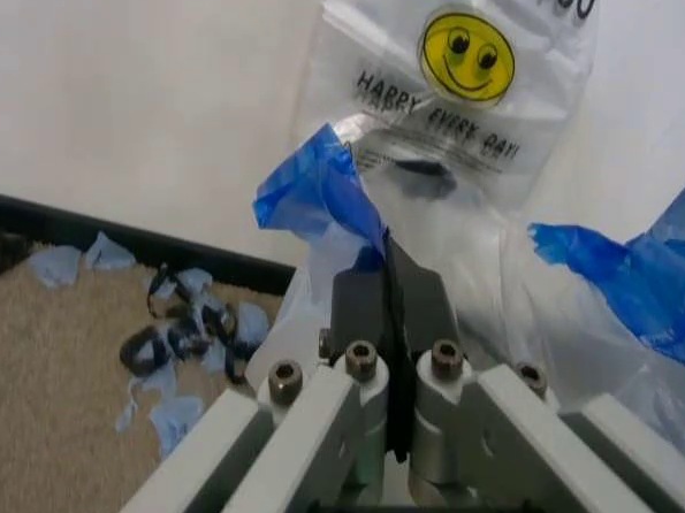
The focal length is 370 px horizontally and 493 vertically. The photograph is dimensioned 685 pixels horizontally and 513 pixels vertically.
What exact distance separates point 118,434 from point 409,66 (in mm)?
445

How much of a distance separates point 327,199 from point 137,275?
498 millimetres

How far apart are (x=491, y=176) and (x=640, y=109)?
25.4cm

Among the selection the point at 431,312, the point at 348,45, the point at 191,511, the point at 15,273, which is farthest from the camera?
the point at 15,273

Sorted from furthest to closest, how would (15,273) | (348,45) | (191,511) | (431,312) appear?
(15,273)
(348,45)
(431,312)
(191,511)

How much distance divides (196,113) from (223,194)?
3.64 inches

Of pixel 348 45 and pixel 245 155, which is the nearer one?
pixel 348 45

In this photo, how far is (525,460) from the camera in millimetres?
62

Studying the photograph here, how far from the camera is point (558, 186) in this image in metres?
0.576

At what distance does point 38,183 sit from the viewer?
1.558 ft

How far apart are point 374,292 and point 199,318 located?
0.480m

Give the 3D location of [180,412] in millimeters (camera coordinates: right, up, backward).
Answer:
(-198, -143, -457)

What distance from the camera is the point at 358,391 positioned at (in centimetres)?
7.7

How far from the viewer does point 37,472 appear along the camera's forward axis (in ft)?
1.252

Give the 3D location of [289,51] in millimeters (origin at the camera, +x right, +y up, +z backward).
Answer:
(-60, 174, -424)

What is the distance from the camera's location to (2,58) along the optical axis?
1.306ft

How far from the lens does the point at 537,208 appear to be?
593 mm

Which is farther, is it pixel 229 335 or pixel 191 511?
pixel 229 335

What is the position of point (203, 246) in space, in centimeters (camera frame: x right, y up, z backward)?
(-20.5, 1.1, -55.4)

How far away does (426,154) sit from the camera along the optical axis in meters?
0.441

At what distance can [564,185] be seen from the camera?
0.576m

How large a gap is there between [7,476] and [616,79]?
30.96 inches

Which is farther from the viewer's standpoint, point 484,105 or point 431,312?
point 484,105
